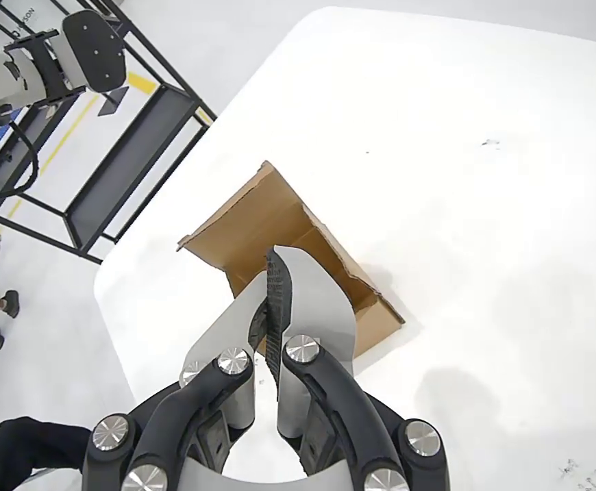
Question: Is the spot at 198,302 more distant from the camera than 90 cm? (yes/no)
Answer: no

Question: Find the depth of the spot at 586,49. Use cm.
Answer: 31.2 cm from the camera.

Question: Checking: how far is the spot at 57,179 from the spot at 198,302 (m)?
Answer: Around 2.518 m.

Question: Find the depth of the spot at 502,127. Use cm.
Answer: It's about 31.8 cm away.

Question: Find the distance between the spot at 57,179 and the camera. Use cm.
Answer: That's 226.3 cm.

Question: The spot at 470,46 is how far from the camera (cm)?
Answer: 37.6 cm or so.

